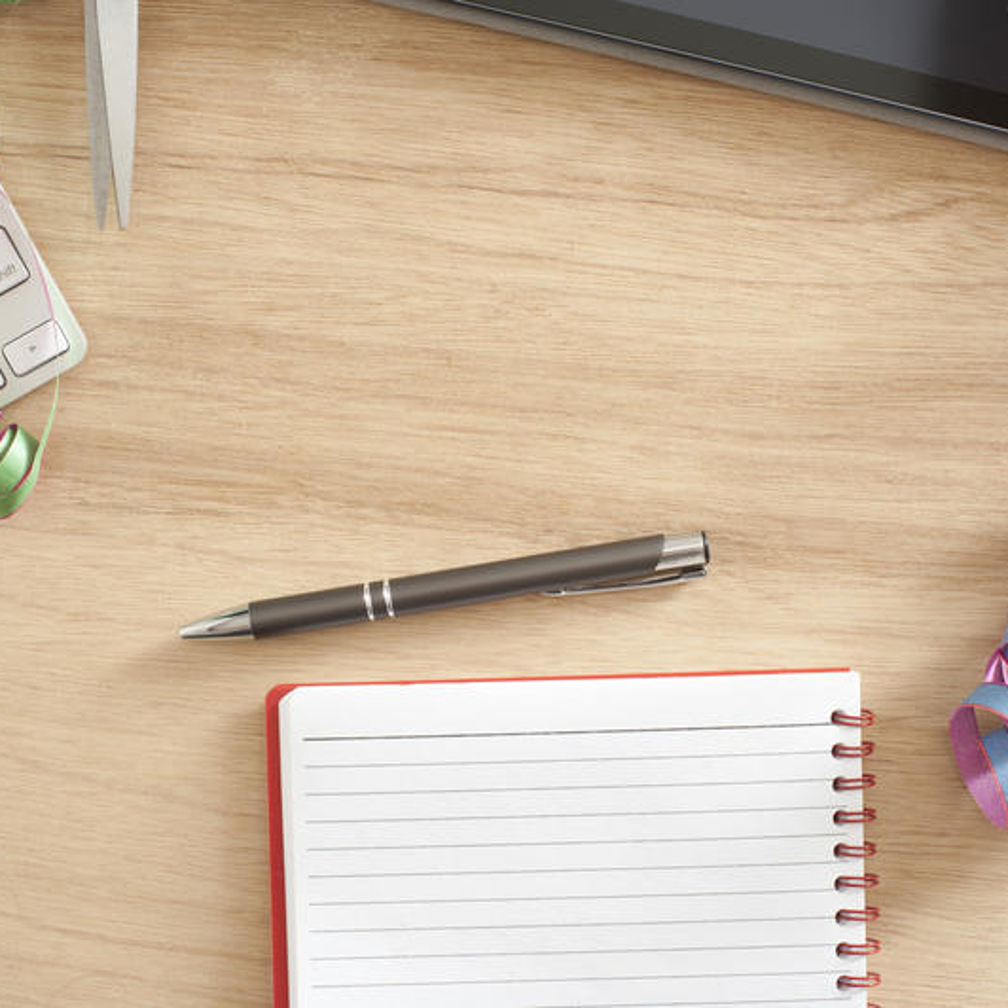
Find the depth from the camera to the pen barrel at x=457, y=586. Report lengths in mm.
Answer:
429 mm
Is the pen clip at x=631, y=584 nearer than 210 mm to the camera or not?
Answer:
nope
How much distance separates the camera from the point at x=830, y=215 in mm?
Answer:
443 mm
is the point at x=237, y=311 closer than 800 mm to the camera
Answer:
yep
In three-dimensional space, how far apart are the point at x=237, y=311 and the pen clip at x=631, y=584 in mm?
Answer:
131 mm
